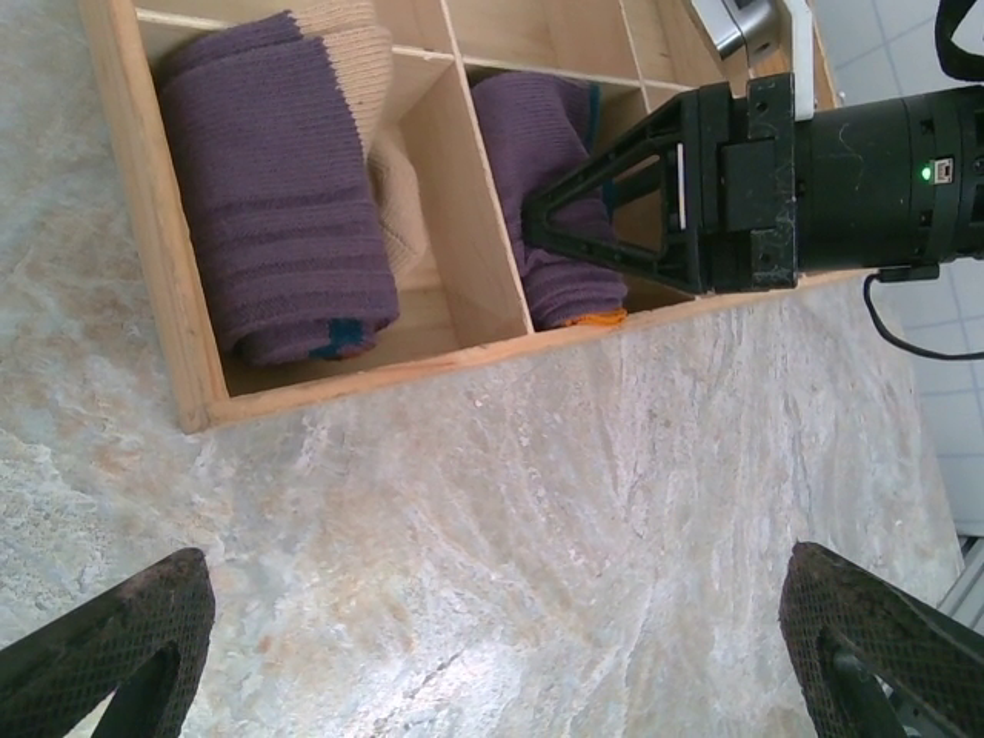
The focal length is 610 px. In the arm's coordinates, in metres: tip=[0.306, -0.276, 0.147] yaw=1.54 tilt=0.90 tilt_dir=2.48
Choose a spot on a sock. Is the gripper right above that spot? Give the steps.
Sock: at (391, 169)
Going straight down, the gripper lands at: (252, 535)
Offset right in the picture: about 0.031 m
Offset up in the picture: about 0.132 m
Picture right, in the arm's axes = (cos(yaw), sin(yaw)) = (cos(1.54), sin(1.54)) = (0.031, 1.000)
Picture up, in the arm's axes = (-sin(yaw), cos(yaw)) = (-1.000, 0.031)
Move = offset right * picture right + offset up * picture up = 0.031 * (0.031, 1.000) + 0.132 * (-1.000, 0.031) = (-0.131, 0.035) m
Target = tip + move = (0.306, -0.276) + (-0.131, 0.035) = (0.175, -0.241) m
Distance to move = sqrt((-0.131)^2 + 0.035^2) = 0.136 m
Lined up (within 0.02 m)? 0.136 >= 0.02, so no
